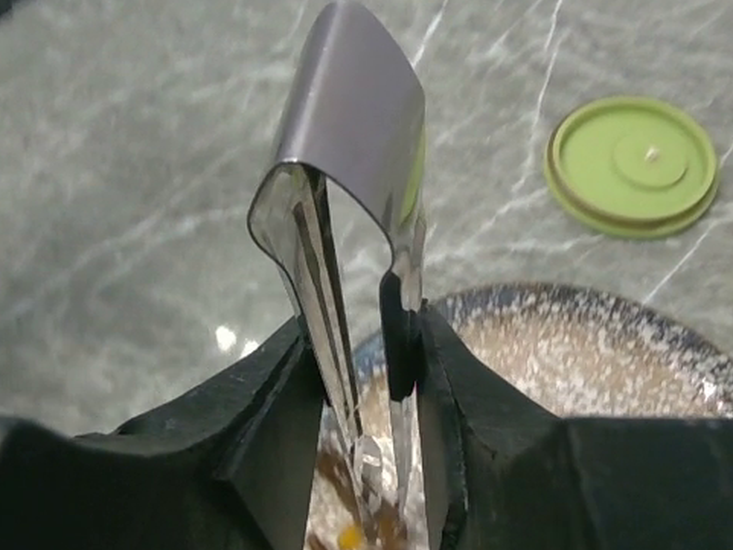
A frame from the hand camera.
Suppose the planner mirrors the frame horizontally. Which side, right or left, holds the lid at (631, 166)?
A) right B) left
B) left

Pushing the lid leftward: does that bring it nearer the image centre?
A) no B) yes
B) yes

